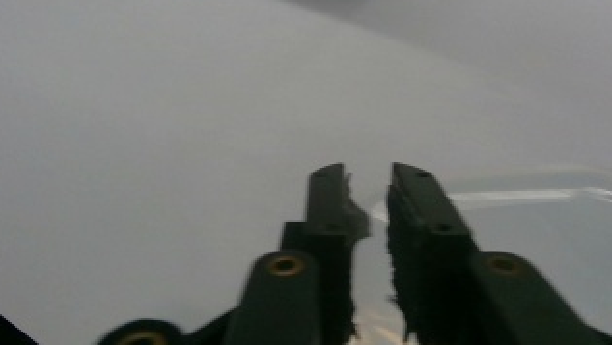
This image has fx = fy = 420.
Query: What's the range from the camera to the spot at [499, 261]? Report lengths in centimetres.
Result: 7.1
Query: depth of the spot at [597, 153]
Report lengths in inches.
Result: 9.2
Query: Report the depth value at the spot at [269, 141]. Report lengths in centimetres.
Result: 24.6
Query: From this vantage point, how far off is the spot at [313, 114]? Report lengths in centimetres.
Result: 25.6
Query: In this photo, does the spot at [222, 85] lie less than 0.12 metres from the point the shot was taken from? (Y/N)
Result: N
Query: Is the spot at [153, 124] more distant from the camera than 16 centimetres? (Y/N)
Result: Y
